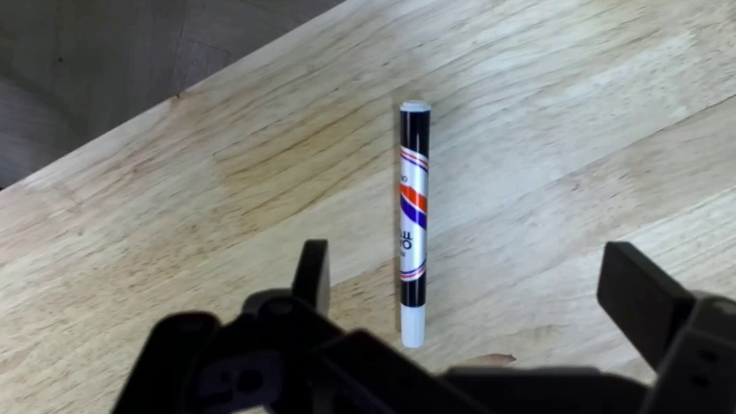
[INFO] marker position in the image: (413, 223)
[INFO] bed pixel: not found
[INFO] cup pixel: can't see any cup
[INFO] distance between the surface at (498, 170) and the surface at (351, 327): 132 mm
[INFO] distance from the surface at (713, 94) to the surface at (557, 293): 142 mm
